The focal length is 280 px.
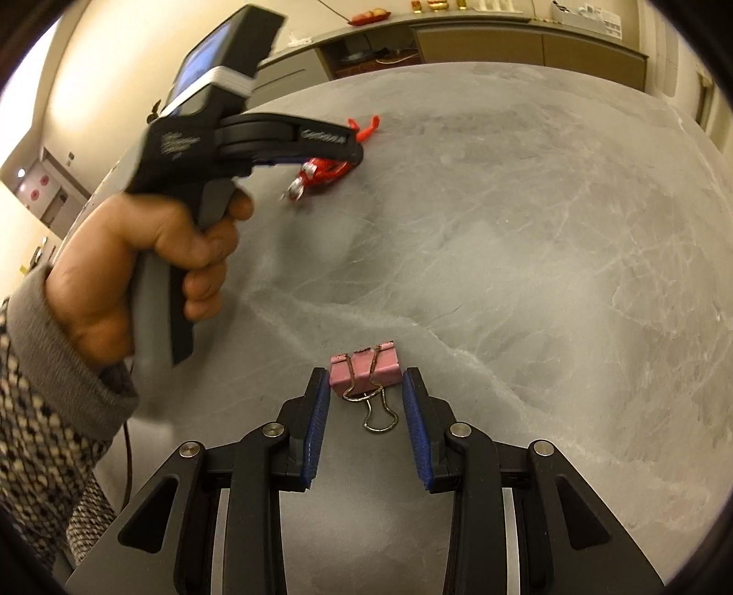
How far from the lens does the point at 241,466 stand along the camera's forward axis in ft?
0.201

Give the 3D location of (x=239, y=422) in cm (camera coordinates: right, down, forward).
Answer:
(-7.5, 7.3, 14.9)

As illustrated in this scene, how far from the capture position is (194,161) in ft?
0.305

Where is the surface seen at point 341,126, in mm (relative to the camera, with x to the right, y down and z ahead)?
(-12, -102, 141)

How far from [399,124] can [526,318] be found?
22.0cm

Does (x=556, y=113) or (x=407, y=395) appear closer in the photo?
(x=407, y=395)

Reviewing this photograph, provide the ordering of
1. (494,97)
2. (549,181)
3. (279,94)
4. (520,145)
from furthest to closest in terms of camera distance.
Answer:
(279,94), (494,97), (520,145), (549,181)

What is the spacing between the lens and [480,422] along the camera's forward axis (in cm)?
11.0

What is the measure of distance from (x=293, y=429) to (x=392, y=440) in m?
0.057

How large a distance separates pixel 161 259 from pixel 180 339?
4.8cm

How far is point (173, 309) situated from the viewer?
130 mm

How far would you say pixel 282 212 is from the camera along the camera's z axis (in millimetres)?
225

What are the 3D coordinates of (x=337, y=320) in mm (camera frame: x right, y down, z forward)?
(-14, 10, 159)

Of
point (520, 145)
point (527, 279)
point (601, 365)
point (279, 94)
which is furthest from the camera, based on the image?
point (279, 94)

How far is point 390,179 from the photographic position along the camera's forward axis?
0.653ft

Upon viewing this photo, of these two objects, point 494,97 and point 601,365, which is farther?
point 494,97

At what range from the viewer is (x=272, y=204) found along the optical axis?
23.6 cm

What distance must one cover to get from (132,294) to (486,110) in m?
0.324

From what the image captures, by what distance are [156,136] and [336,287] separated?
128 millimetres

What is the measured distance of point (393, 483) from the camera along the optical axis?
110 mm

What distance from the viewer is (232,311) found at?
19.1 cm

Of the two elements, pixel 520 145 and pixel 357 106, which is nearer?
pixel 520 145

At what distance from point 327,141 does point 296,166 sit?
0.455 feet
